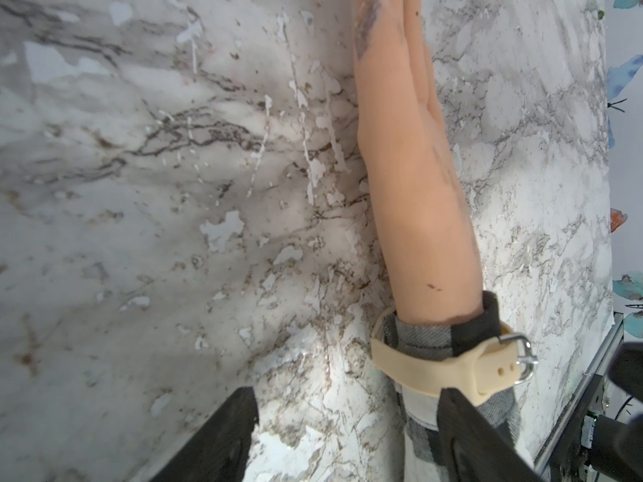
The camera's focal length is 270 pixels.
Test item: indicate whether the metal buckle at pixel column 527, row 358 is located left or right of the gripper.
Right
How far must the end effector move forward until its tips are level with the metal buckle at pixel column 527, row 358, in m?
About 0.022 metres
